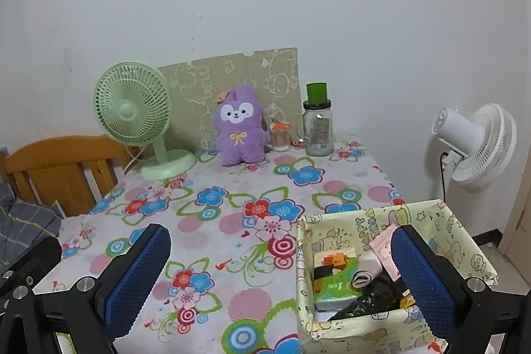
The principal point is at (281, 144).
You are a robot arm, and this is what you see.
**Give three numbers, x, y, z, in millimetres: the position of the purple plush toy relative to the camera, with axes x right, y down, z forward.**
-96, -32, 683

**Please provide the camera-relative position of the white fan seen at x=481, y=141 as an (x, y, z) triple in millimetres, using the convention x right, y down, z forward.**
586, -25, 618

